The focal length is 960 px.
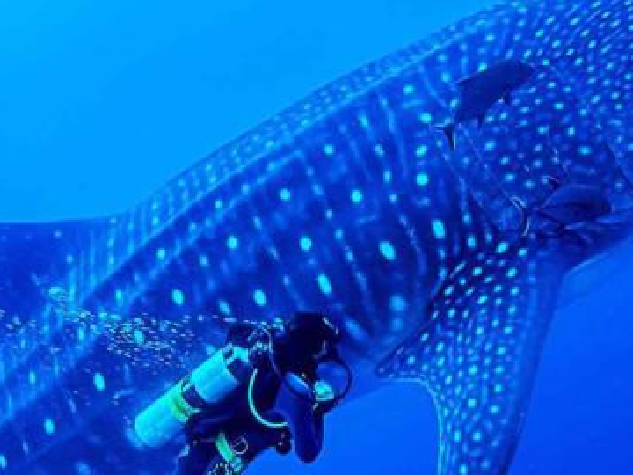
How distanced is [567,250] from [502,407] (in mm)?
907

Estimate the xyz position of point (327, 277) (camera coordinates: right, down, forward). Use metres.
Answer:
(0.05, 0.19, 4.55)

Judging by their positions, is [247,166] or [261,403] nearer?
[261,403]

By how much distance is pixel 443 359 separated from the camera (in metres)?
4.38

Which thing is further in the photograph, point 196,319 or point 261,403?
point 196,319

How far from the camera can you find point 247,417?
402cm

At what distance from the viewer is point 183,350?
15.6ft

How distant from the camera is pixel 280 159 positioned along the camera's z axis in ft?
15.3

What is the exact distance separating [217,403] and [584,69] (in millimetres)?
2265

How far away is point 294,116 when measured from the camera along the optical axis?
4978 mm

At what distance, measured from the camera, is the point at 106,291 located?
4859 mm

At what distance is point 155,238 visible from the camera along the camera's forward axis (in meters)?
4.81

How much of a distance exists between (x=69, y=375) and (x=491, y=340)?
2.16 meters

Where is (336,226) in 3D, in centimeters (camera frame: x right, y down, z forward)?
(9, -5, 454)

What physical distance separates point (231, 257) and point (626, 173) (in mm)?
1849

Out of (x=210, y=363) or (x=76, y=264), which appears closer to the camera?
(x=210, y=363)

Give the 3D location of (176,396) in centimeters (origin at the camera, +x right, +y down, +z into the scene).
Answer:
(-60, 69, 411)

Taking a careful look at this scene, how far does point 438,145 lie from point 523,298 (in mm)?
792

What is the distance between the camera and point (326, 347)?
4.21 metres

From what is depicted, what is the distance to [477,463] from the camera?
13.1 ft

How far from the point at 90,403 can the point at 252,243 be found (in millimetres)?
1242
